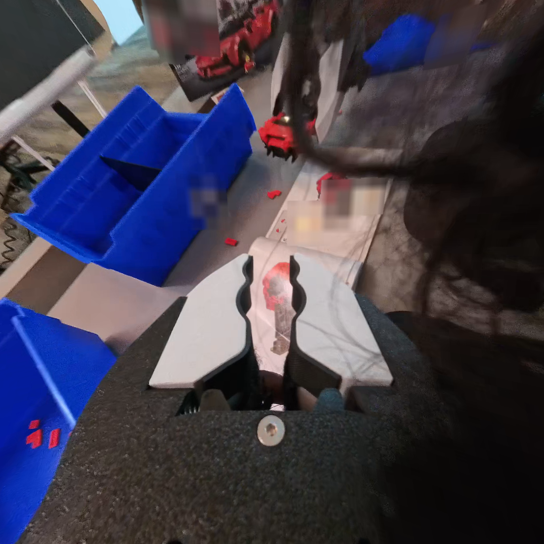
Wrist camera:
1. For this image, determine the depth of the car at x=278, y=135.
About 28.2 centimetres.
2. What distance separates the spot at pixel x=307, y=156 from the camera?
About 33.8 centimetres.
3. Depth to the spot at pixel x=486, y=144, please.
About 17.0 centimetres.
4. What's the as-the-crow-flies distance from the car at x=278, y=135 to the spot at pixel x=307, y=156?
About 7.1 centimetres.
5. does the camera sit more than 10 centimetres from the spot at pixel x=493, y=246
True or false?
True.
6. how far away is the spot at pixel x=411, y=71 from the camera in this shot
About 32.3 centimetres.
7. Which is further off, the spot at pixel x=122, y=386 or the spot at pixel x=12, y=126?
The spot at pixel x=12, y=126.
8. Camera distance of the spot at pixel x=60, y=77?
About 33.9 centimetres.
